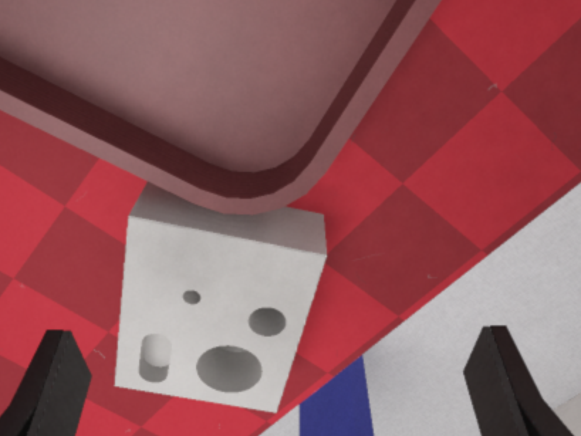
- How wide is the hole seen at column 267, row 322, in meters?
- 0.013 m
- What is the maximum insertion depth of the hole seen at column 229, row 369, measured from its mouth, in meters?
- 0.021 m
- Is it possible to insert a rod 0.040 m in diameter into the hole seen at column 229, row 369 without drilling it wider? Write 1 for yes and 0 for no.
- 0
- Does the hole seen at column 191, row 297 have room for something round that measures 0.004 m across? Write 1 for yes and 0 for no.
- 1
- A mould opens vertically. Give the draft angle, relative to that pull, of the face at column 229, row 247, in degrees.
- 90°
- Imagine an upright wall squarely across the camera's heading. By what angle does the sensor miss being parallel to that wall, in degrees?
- 60°
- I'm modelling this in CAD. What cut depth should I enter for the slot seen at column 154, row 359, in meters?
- 0.008 m
